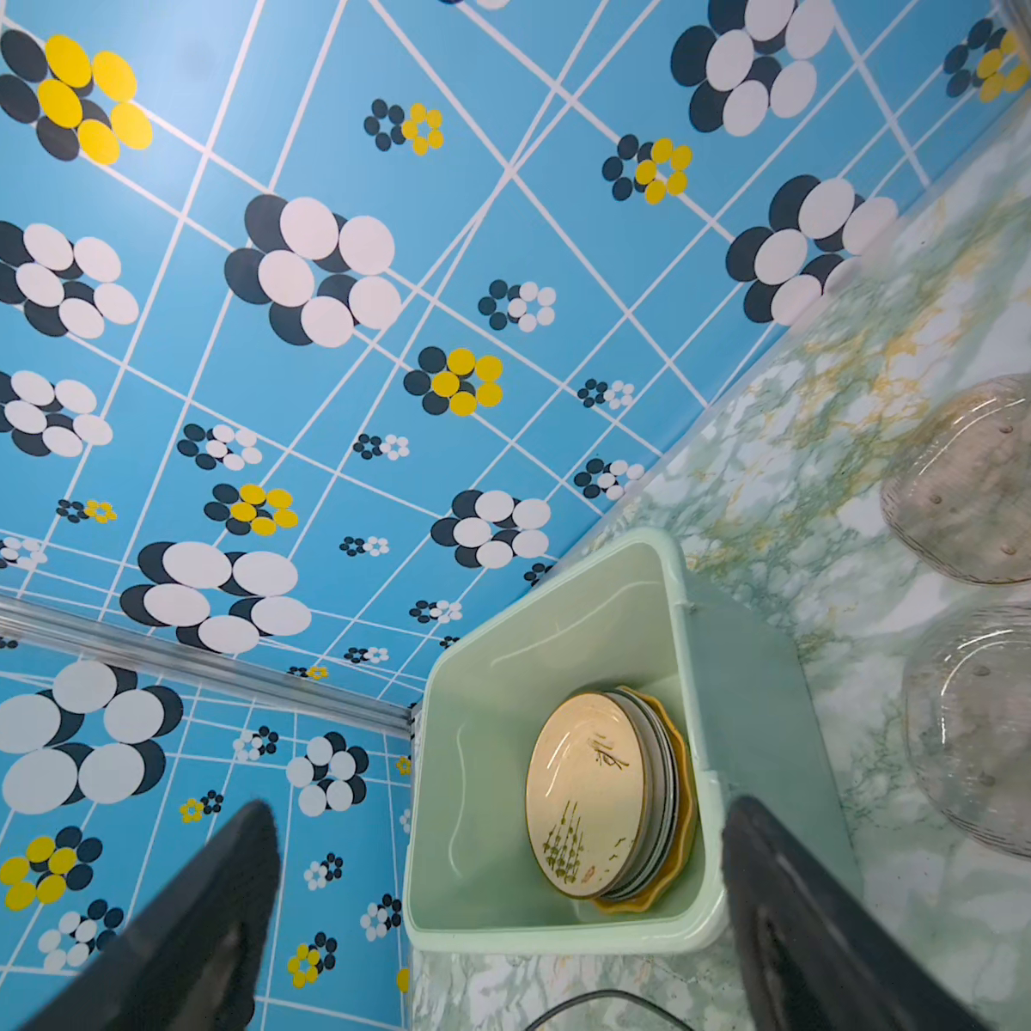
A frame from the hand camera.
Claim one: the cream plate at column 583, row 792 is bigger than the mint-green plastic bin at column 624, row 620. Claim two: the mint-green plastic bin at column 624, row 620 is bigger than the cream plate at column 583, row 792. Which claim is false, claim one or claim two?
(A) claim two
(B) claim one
B
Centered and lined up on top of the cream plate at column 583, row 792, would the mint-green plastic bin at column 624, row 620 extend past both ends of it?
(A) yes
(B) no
A
